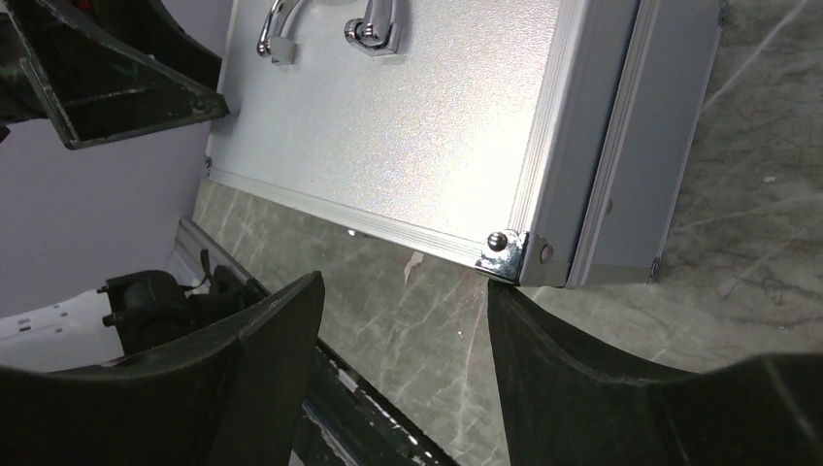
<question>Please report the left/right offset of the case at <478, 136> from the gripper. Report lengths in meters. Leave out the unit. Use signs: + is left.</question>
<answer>-0.025</answer>
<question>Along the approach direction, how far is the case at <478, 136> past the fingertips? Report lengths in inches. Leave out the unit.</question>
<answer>1.1</answer>
